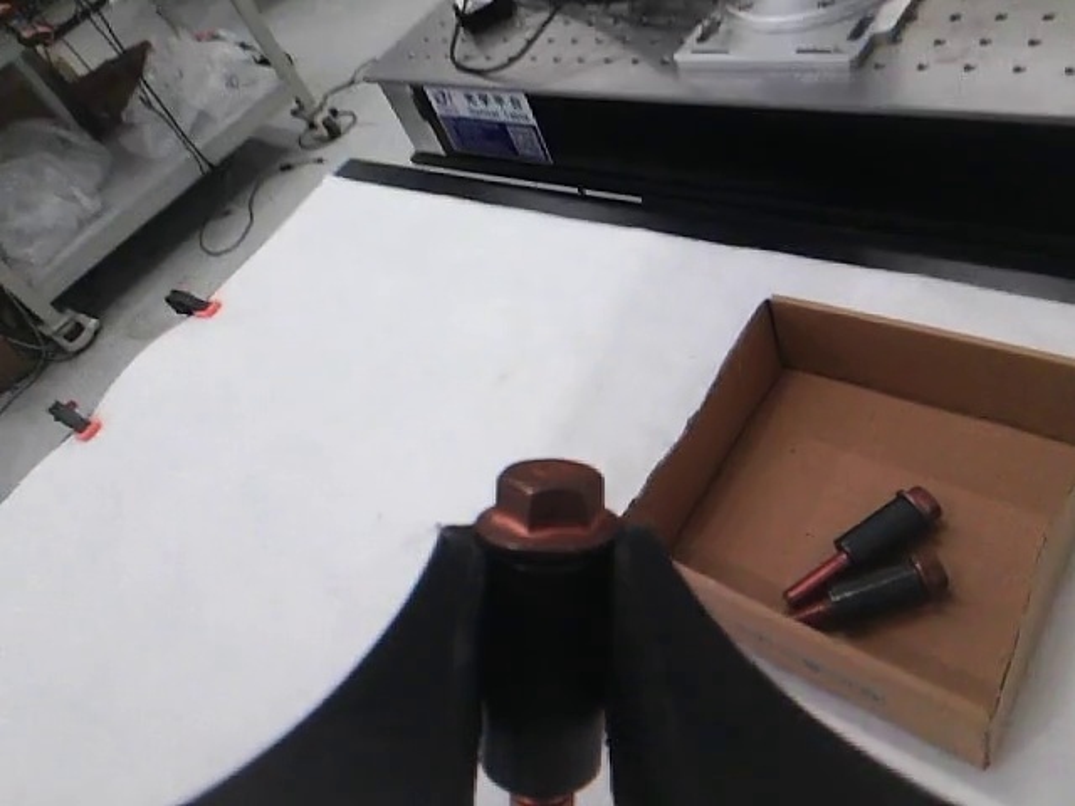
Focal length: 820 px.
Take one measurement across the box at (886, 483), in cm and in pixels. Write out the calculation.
Real size ≈ 15.7 cm
Edge pixels: (792, 670), (962, 336)
Size in the image = √((962 − 792)² + (670 − 336)²) = 375 px
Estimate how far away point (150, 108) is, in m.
2.34
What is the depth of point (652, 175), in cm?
60.2
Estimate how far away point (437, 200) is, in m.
0.66
